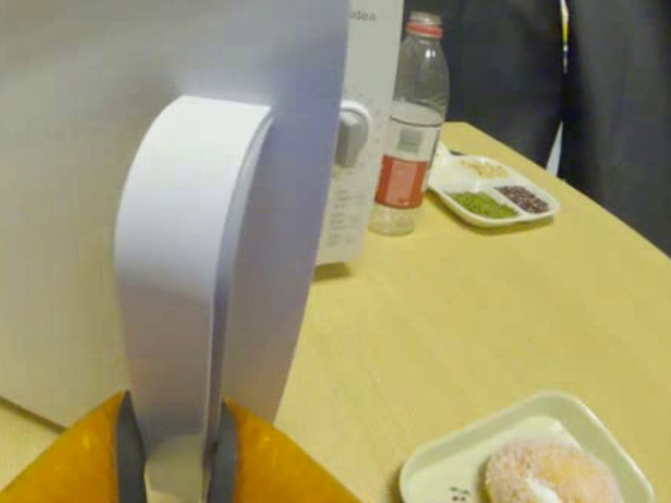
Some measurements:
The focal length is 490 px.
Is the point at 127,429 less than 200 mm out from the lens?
yes
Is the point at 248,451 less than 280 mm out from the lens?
yes
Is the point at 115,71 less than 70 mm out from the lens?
no
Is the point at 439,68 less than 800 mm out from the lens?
yes
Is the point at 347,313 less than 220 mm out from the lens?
no
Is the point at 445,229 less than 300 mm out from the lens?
no
